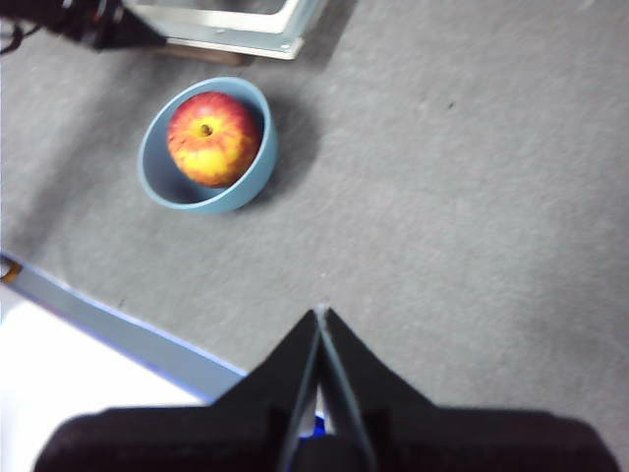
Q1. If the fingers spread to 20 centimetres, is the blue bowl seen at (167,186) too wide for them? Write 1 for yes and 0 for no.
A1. 0

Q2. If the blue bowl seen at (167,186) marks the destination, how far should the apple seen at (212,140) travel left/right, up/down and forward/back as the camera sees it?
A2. left by 4.5 centimetres, down by 3.3 centimetres, forward by 2.7 centimetres

